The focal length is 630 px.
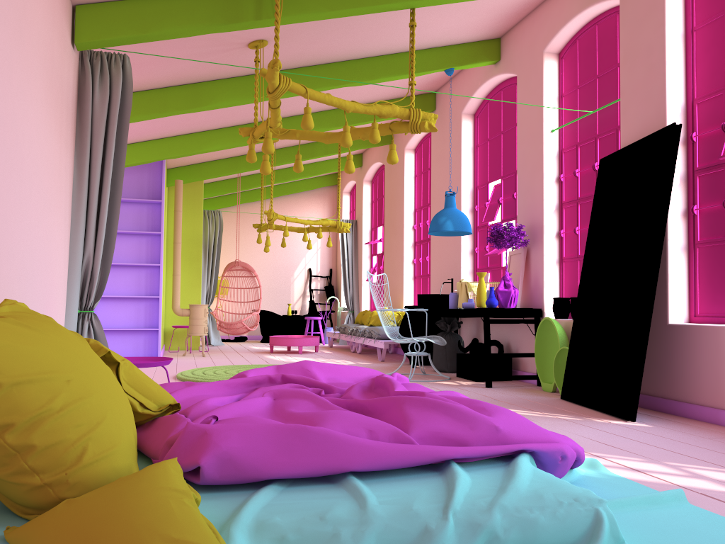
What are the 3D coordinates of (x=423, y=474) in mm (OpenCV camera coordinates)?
(214, 683, 2193)

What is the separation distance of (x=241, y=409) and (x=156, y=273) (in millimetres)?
7362

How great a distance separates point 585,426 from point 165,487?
3446mm

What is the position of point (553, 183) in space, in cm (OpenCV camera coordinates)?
(205, -103, 675)

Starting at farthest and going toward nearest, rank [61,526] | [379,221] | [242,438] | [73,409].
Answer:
[379,221] > [242,438] > [73,409] > [61,526]

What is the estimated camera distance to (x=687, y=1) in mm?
5095

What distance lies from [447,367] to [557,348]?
1810mm

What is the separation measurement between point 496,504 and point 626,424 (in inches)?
114

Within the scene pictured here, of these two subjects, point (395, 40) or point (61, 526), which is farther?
point (395, 40)

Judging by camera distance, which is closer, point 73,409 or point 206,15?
point 73,409

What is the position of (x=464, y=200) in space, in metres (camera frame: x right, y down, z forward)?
(1.41, -1.10, 8.71)

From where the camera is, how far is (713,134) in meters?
4.84

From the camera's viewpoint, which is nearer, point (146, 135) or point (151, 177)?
point (146, 135)

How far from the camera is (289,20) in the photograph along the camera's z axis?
16.3 ft

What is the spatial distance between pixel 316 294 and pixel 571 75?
967 cm

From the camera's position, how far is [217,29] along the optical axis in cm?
481

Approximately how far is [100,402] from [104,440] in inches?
5.0

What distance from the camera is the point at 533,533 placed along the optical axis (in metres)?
1.92

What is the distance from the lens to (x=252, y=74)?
6823mm

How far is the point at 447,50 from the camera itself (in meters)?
7.49

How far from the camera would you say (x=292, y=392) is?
9.05 feet

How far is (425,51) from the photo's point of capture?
7.41 m

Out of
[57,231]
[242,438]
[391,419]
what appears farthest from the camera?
[57,231]
